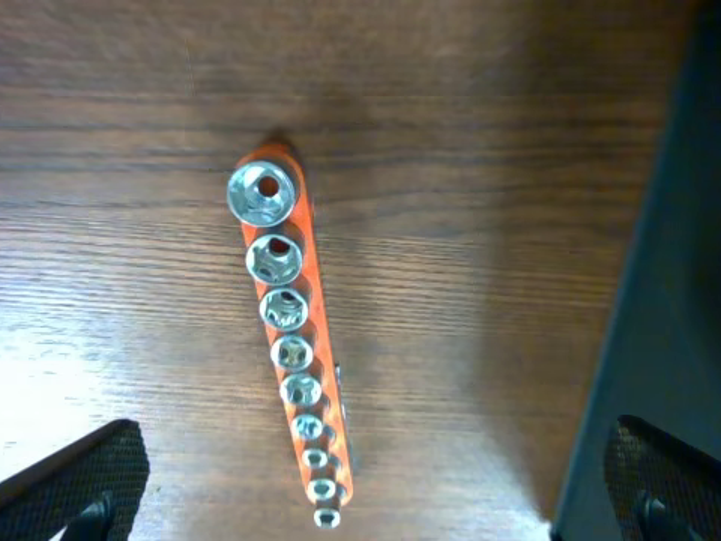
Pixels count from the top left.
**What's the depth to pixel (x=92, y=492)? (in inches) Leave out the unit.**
3.2

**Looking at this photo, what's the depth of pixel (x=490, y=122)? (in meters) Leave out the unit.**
0.128

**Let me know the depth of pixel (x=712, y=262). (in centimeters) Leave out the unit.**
11.0

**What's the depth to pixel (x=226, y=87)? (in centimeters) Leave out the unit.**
12.6

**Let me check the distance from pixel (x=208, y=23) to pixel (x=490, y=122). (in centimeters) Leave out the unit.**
7.5

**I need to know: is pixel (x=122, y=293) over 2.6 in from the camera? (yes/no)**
Yes

